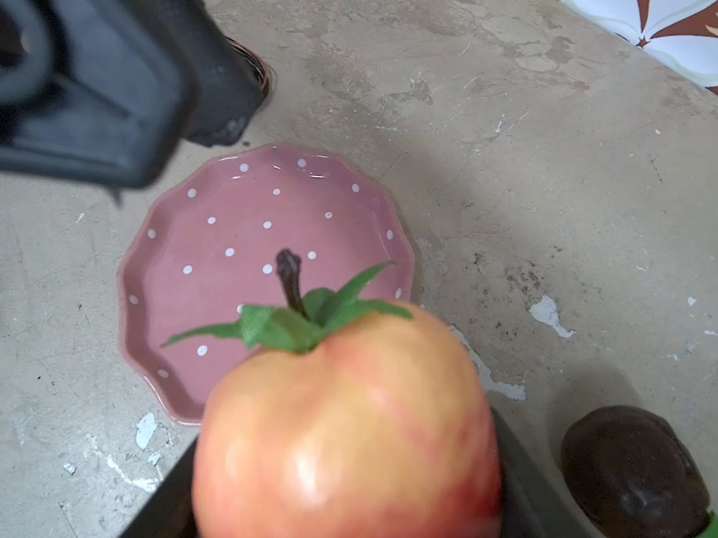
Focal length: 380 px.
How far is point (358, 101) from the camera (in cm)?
36.9
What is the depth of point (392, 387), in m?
0.062
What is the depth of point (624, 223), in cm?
31.0
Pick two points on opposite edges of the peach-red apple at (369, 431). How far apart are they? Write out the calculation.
Actual size ≈ 5.2 cm
Endpoints: (200, 431), (494, 431)
Size in the image = 494 − 200 = 294 px
